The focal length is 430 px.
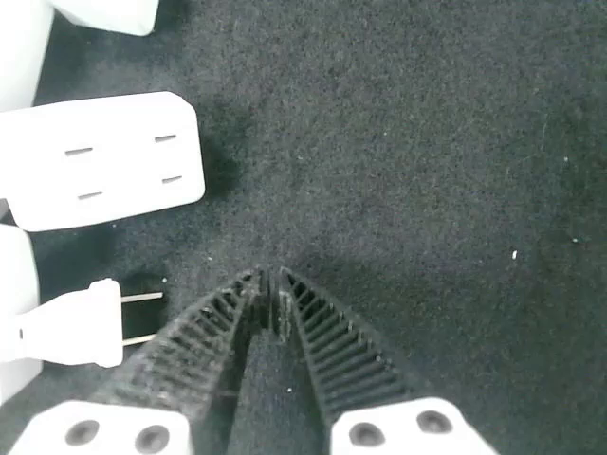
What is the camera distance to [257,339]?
13.1 centimetres

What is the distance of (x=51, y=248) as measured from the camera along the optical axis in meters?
0.14

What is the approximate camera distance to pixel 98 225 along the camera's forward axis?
0.453 ft

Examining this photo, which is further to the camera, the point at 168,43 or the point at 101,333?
the point at 168,43

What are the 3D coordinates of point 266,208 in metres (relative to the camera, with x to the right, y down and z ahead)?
(-0.010, -0.004, 0.138)

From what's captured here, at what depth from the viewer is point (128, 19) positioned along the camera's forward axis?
0.13 m

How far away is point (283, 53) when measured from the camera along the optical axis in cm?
14.2

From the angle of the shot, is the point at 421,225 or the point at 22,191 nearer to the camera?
the point at 22,191

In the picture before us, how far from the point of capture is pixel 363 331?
0.10 metres

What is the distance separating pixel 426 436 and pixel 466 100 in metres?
0.11

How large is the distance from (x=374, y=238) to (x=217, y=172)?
0.178ft

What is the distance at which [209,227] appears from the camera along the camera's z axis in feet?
0.45

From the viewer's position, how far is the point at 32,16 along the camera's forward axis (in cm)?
12.5

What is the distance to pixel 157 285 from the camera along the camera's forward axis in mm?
136

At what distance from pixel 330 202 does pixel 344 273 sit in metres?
0.02

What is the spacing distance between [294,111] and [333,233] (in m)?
0.04

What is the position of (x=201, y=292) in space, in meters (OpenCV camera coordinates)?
(-0.030, 0.023, 0.136)

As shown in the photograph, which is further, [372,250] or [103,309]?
[372,250]

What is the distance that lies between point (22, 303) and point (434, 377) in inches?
4.75

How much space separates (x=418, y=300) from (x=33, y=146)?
0.371ft

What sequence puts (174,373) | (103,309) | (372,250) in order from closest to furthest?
1. (174,373)
2. (103,309)
3. (372,250)

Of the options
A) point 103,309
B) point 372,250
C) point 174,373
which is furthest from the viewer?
point 372,250

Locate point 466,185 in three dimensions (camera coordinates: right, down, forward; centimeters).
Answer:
(5.4, -1.1, 13.7)
